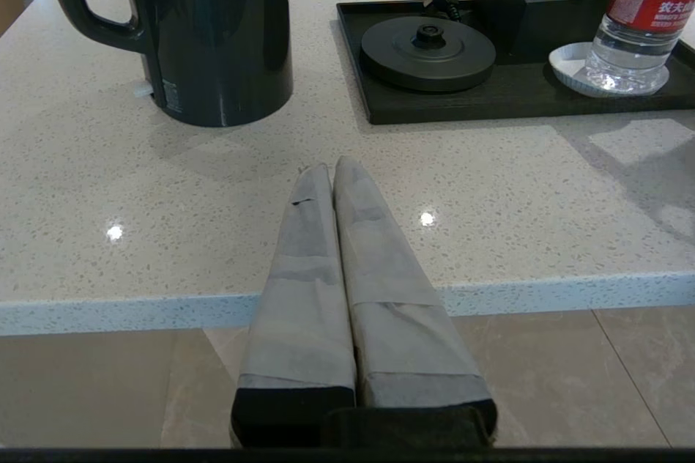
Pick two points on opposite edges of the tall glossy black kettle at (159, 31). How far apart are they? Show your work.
Real span ≈ 16.6 cm
Opposite edges: (79, 31), (288, 31)
Apparent span = 288 − 79 = 209 px
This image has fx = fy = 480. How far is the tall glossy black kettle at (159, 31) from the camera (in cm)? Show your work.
Distance from the camera = focal length × real span ÷ apparent span = 480 × 16.6 ÷ 209 = 38.1 cm
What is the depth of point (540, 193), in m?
0.37
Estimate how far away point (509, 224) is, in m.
0.35
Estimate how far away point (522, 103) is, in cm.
43.4
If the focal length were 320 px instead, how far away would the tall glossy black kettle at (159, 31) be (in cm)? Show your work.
Distance from the camera = focal length × real span ÷ apparent span = 320 × 16.6 ÷ 209 = 25.4 cm
